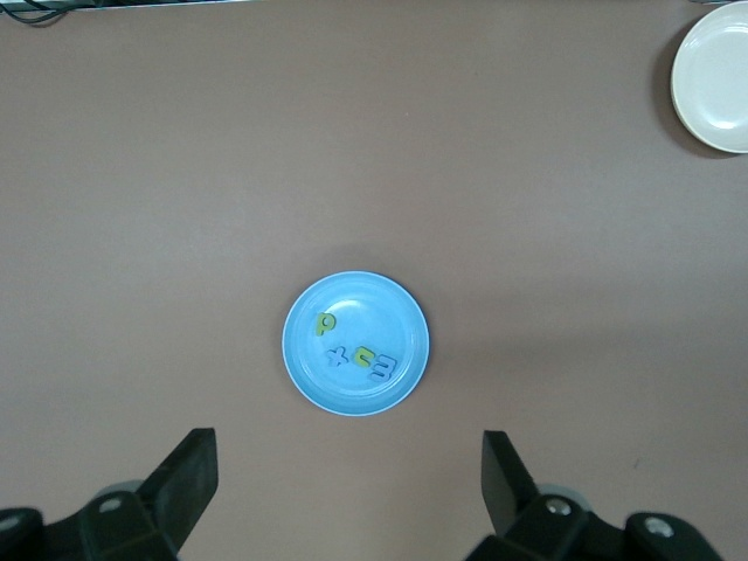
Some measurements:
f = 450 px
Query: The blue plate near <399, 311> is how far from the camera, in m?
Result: 0.631 m.
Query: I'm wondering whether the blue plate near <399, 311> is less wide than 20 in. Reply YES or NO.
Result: YES.
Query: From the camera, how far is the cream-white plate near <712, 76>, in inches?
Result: 24.2 in.
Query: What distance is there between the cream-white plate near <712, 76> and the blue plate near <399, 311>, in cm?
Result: 53.6 cm.
